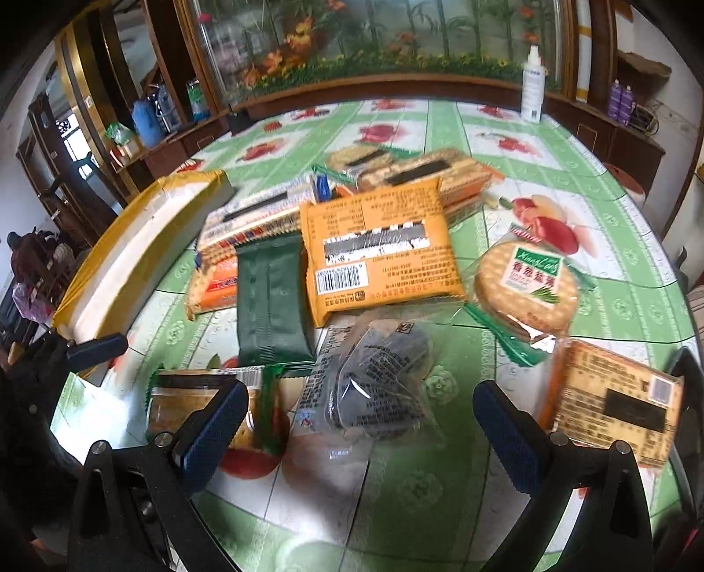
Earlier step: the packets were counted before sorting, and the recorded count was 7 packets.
Depth comparison between the dark green pack near (269, 299) and the spot at pixel (183, 133): which is farther? Reply in plain English. Answer: Between the dark green pack near (269, 299) and the spot at pixel (183, 133), the more distant from the lens is the spot at pixel (183, 133).
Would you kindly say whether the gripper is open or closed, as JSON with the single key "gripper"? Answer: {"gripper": "open"}
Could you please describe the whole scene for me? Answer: A table with a patterned cover holds an assortment of wrapped packets, with a yellow-edged tray-like object on the left. Two dark gripper fingers reach in from the bottom of the view. Behind the table there is a wood-framed panel decorated with plants and orange shapes, and bottles stand nearby.
Which is further into the scene, the spot at pixel (337, 109) or the orange pack near (379, 251)? Reply in plain English. Answer: Measured from the camera, the farther of the spot at pixel (337, 109) and the orange pack near (379, 251) is the spot at pixel (337, 109).
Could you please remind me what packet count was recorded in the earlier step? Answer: The recorded count was 7 packets.
How far back from the lens is the round cracker pack near (528, 282)? Reply in plain English. Answer: Along the camera's viewing axis, the round cracker pack near (528, 282) is 0.144 meters out.
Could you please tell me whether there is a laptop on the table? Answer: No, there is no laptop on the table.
